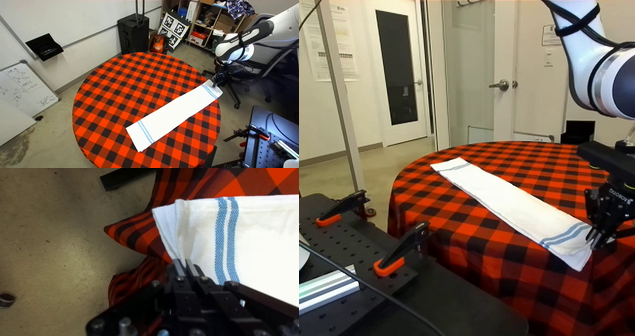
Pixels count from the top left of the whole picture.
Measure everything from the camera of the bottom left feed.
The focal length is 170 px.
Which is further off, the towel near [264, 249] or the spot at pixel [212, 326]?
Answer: The towel near [264, 249].
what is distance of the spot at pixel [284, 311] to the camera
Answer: 9.5 centimetres.
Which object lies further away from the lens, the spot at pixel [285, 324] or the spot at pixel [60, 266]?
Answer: The spot at pixel [60, 266].
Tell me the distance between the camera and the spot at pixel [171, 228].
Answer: 17.3 centimetres.
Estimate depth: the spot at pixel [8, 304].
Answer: 78.5 centimetres.
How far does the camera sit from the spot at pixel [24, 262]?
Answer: 82.1 centimetres.
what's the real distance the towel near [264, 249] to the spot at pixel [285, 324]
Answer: 11.8 centimetres.
